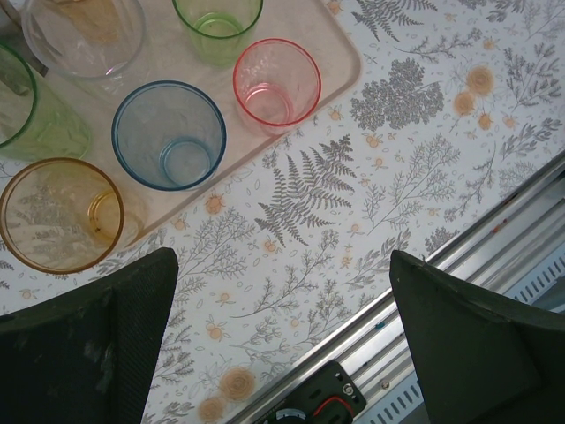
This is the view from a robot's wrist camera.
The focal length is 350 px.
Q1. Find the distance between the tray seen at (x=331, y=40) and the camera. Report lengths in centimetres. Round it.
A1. About 43 centimetres.

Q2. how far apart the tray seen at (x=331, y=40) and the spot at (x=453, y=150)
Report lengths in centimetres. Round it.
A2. Just about 21 centimetres.

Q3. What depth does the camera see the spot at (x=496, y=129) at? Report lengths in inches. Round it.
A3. The spot at (x=496, y=129) sits about 18 inches away.

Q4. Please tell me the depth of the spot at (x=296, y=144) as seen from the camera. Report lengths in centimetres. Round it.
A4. About 42 centimetres.

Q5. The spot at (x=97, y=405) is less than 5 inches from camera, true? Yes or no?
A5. Yes

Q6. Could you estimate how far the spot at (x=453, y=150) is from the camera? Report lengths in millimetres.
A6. I'd say 454 millimetres.

